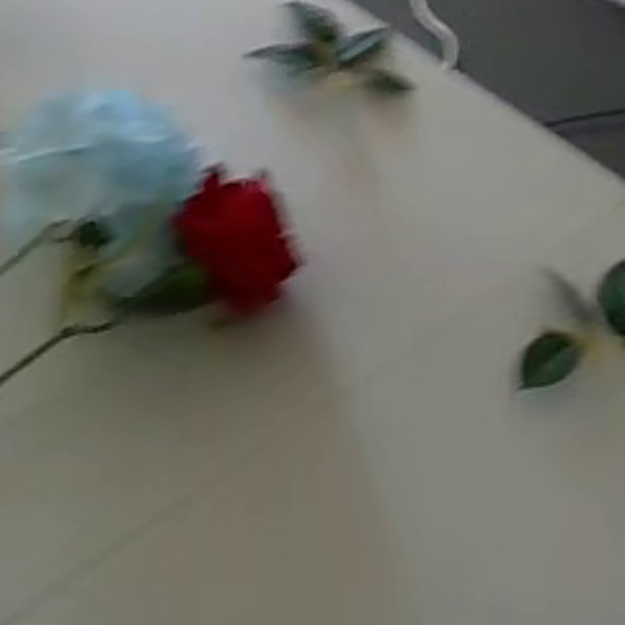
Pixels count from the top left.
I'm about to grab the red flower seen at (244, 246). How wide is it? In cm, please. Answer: About 7.4 cm.
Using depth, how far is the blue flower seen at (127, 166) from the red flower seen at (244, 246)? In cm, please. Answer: About 8.3 cm.
